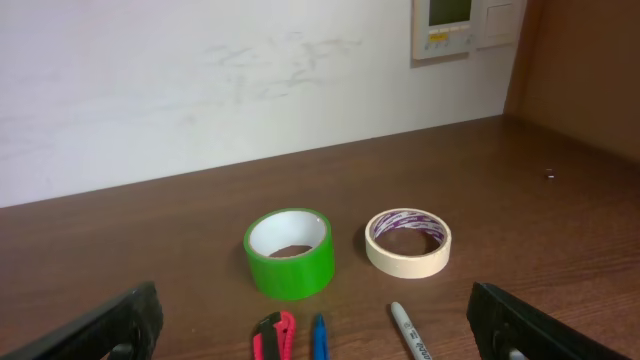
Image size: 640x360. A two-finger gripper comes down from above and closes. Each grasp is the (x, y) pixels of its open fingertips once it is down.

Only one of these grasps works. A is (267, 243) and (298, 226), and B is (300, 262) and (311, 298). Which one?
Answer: B

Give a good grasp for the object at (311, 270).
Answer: [[303, 247], [332, 229]]

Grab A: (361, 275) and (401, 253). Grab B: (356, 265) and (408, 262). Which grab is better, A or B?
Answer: A

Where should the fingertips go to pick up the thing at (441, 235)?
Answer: [[428, 247], [459, 249]]

